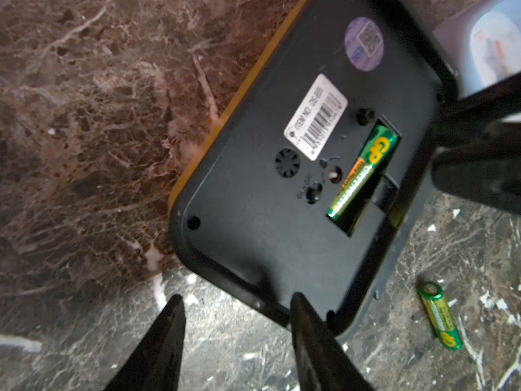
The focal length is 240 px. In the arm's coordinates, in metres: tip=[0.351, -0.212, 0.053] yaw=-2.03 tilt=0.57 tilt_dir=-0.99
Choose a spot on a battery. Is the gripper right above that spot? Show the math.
Battery: at (430, 290)
Going straight down, the gripper lands at: (234, 306)
Error right in the picture ~ 0.155 m
Error up in the picture ~ -0.028 m (measured in the arm's xy plane; from this camera angle, the point appears above the landing spot)
Picture right, in the arm's axes = (cos(yaw), sin(yaw)) = (cos(-2.03), sin(-2.03)) = (-0.443, -0.896)
Picture up, in the arm's axes = (-sin(yaw), cos(yaw)) = (0.896, -0.443)
Move = error right * picture right + error up * picture up = 0.155 * (-0.443, -0.896) + (-0.028) * (0.896, -0.443) = (-0.094, -0.126) m
Target = tip + move = (0.351, -0.212) + (-0.094, -0.126) = (0.257, -0.338) m
Length of the move = sqrt((-0.094)**2 + (-0.126)**2) = 0.157 m
Lined up (within 0.02 m)? 0.157 >= 0.02, so no
